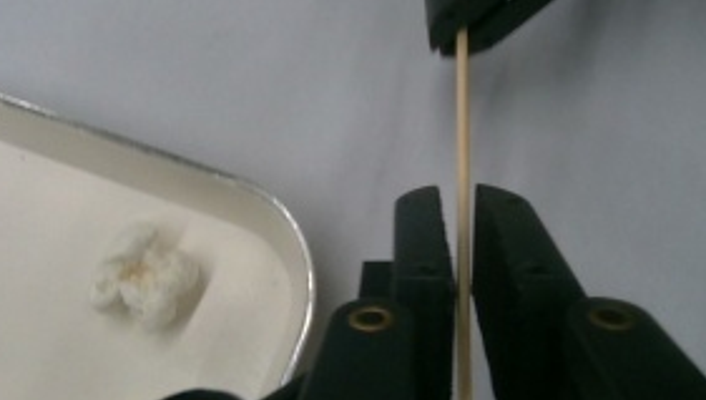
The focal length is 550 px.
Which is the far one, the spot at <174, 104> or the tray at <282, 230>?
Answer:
the spot at <174, 104>
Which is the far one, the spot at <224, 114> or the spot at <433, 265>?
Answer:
the spot at <224, 114>
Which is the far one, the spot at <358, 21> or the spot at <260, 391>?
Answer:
the spot at <358, 21>
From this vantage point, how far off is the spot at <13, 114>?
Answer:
around 15.2 cm
